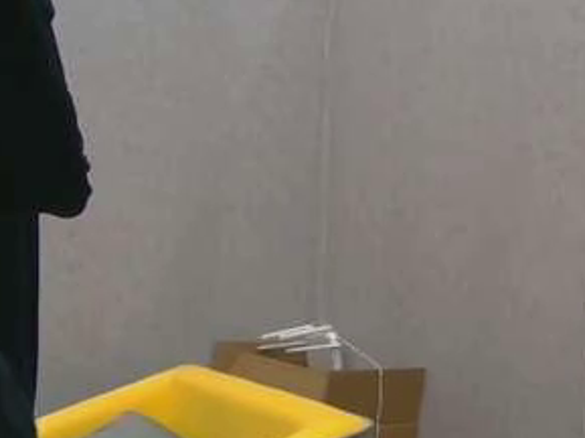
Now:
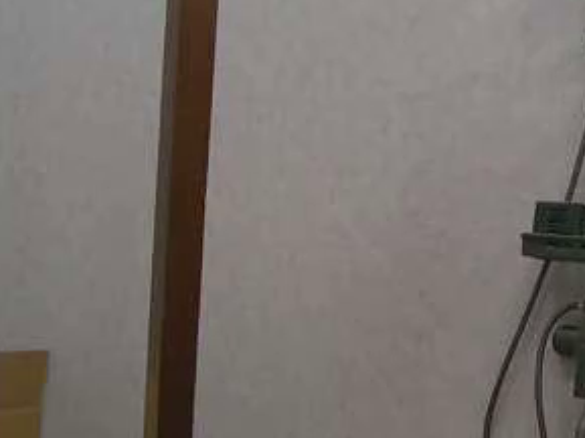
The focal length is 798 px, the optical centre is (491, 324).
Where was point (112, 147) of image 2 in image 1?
[485, 169]
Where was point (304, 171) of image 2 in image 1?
out of view
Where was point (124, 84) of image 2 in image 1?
[497, 106]
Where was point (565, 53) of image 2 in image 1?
out of view
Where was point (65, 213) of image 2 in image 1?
[442, 237]
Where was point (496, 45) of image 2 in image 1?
out of view
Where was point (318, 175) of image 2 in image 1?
out of view
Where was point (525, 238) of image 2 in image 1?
out of view
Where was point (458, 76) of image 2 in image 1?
out of view
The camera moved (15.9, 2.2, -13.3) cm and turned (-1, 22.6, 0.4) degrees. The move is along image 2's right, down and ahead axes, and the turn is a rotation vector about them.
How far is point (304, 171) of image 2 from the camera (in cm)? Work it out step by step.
In image 1: out of view, so can't triangulate
Estimated depth ~ 171.8 cm
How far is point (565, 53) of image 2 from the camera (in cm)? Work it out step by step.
In image 1: out of view, so can't triangulate
Estimated depth ~ 149.0 cm
